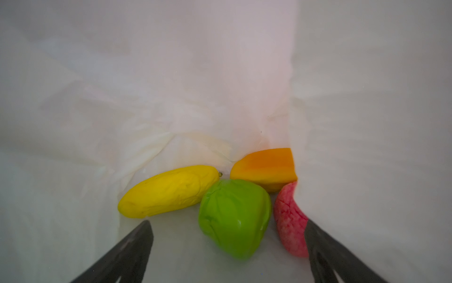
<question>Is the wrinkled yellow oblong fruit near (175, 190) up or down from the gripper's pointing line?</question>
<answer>down</answer>
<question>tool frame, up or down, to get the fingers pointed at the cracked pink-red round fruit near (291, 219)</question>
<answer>down</answer>
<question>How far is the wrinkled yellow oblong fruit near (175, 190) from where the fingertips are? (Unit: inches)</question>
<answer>4.8 in</answer>
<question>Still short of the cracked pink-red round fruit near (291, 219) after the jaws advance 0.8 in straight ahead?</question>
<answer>yes</answer>
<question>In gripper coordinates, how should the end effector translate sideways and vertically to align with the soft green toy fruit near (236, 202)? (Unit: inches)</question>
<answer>0.4 in right / 1.6 in down</answer>
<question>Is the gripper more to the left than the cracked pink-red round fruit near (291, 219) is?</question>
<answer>yes</answer>
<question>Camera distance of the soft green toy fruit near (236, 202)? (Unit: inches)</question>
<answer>6.3 in</answer>
